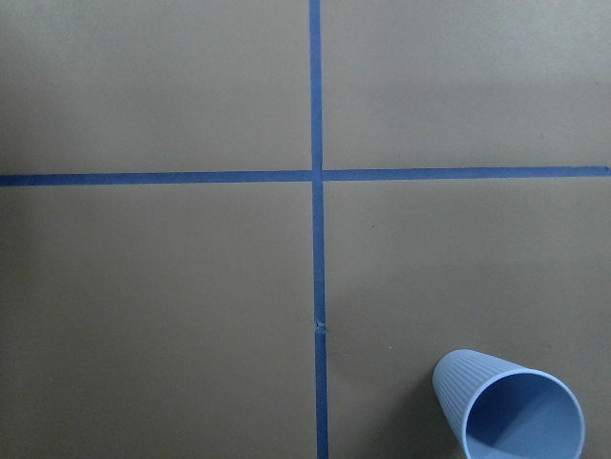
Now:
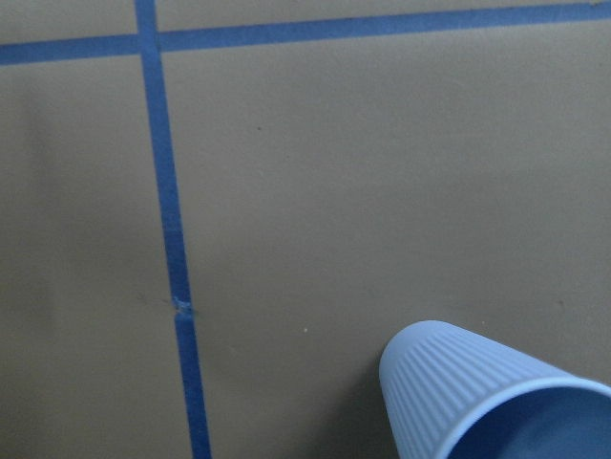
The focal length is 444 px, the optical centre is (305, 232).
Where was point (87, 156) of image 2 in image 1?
[276, 234]
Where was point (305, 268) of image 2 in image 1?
[392, 309]
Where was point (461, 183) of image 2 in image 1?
[489, 266]
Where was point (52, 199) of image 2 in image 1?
[255, 257]
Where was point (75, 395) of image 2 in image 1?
[253, 372]
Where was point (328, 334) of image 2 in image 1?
[403, 351]
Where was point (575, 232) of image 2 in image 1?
[559, 303]
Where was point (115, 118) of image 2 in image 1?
[294, 215]
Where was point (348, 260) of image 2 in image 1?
[419, 307]
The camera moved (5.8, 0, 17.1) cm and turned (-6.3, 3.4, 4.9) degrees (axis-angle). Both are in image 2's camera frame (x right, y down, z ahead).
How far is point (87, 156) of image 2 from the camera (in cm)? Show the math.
Same point in image 1: (276, 234)
Lens distortion: small
Without the rotation = (276, 234) rotated by (6.3, -3.4, -4.9) degrees = (247, 189)
Disparity in x = 247 - 87 = 160 px
Pixels from centre = 247 - 305 = -58 px
Depth = (focal length * move right - pixels from centre * move ahead) / disparity = (444 * 5.8 - (-58) * 17.1) / 160 = (2575.2 - (-991.8)) / 160 = 3567 / 160 = 22.3 cm
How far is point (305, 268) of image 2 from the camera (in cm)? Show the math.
Same point in image 1: (392, 309)
Lens distortion: small
Without the rotation = (392, 309) rotated by (6.3, -3.4, -4.9) degrees = (368, 253)
Disparity in x = 368 - 305 = 63 px
Pixels from centre = 368 - 305 = 63 px
Depth = (focal length * move right - pixels from centre * move ahead) / disparity = (444 * 5.8 - 63 * 17.1) / 63 = (2575.2 - 1077.3) / 63 = 1497.9 / 63 = 23.8 cm
